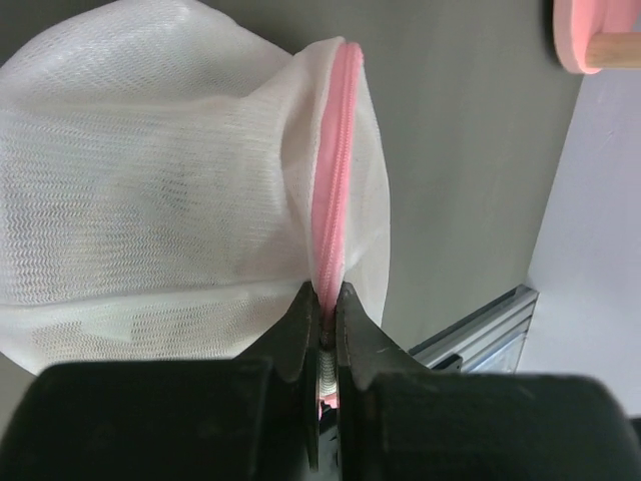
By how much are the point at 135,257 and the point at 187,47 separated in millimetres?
88

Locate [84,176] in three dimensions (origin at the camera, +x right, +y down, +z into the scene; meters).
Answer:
(-0.088, -0.023, 0.141)

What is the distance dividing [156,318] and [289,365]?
0.10 meters

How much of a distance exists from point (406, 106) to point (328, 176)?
17.9cm

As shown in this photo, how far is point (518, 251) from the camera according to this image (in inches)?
19.80

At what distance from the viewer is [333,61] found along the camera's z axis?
0.443ft

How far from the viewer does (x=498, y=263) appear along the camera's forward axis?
0.48 metres

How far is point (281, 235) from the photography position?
6.19 inches

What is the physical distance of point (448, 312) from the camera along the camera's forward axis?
43.8 centimetres

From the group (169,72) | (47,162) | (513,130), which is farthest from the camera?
(513,130)

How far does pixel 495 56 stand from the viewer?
32.3 centimetres

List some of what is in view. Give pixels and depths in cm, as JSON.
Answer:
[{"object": "pink zip", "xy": [339, 170], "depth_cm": 12.6}]

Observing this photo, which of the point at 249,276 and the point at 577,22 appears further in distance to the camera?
the point at 577,22

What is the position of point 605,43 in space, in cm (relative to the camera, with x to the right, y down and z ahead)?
(25.8, -18.2, 35.7)

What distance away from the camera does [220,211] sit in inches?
6.19

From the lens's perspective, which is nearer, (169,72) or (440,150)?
(169,72)

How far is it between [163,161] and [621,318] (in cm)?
60.6

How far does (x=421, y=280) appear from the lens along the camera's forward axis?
37.6cm
